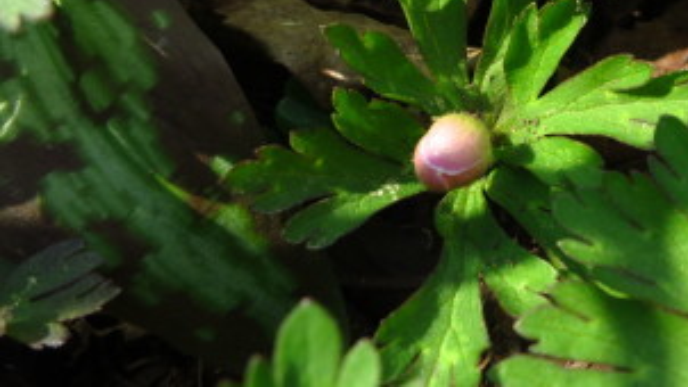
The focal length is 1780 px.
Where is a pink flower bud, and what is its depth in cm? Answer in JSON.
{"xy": [454, 153], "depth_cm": 22.7}
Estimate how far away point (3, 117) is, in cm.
23.1
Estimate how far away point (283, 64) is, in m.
0.262
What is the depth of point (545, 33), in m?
0.234
